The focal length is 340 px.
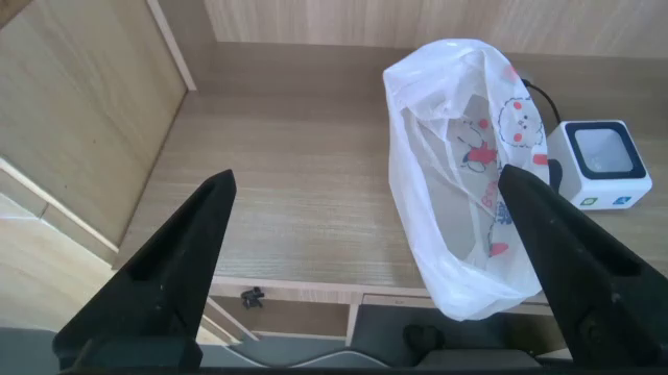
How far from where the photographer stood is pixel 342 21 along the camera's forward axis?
0.595 meters

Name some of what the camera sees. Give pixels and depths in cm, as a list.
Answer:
- bag (471,188): 46.6 cm

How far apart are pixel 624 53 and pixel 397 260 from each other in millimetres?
601

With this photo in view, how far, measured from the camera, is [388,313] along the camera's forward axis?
1049 millimetres

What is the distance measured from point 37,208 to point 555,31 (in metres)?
0.766

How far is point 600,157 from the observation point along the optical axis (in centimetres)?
42.8

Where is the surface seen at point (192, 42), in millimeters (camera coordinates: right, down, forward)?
(-219, -244, 547)

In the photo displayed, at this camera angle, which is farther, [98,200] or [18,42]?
[98,200]

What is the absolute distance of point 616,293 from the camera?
0.239ft

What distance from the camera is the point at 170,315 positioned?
81mm

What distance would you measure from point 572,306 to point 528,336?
38.91 inches

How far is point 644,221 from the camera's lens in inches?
17.48

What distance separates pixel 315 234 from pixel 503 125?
0.285 meters

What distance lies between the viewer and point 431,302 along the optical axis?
0.456 metres

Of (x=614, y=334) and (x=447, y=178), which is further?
(x=447, y=178)

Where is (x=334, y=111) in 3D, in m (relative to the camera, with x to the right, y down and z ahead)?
(0.007, -0.132, 0.549)

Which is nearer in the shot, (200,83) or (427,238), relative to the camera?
(427,238)

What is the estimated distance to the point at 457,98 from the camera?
1.667ft
